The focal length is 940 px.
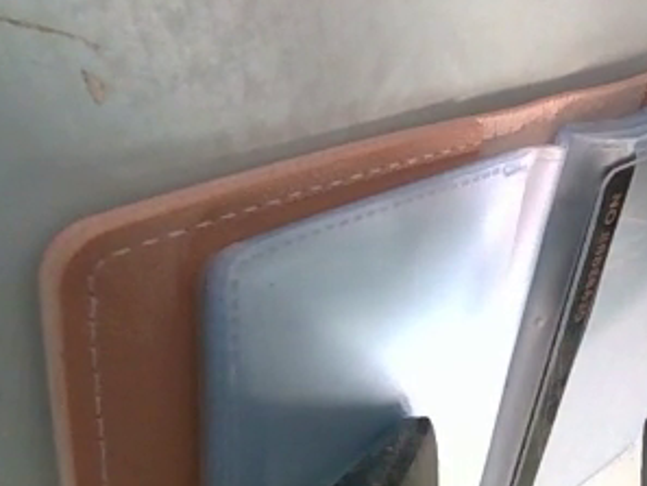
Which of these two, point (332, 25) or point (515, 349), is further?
point (515, 349)

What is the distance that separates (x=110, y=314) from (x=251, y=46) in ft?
0.096

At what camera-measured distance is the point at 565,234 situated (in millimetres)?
146

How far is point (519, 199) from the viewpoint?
0.138 metres

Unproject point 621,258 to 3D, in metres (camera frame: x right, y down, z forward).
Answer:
(0.052, 0.002, 0.159)

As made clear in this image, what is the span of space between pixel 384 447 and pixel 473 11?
5.7 centimetres

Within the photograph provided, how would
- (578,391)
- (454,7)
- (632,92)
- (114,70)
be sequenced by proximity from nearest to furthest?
1. (114,70)
2. (454,7)
3. (632,92)
4. (578,391)

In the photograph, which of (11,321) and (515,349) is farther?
(515,349)

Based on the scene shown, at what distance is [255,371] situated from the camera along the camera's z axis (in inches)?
4.37

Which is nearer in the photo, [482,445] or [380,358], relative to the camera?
[380,358]

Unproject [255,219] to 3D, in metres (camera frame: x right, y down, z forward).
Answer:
(-0.006, -0.002, 0.103)

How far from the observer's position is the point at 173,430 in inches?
4.26

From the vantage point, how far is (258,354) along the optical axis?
0.110 meters

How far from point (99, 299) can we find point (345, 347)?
36 mm

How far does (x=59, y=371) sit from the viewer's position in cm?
9.6

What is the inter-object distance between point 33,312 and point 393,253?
0.043 m

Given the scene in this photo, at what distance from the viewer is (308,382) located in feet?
0.390

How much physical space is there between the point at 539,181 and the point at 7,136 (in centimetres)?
7.9

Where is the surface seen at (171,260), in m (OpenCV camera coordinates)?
(-0.014, 0.002, 0.098)

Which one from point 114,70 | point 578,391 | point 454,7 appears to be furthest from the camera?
point 578,391

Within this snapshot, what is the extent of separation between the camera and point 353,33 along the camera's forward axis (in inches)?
4.15

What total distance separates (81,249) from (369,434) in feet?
0.189

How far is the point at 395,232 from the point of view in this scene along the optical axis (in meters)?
0.118
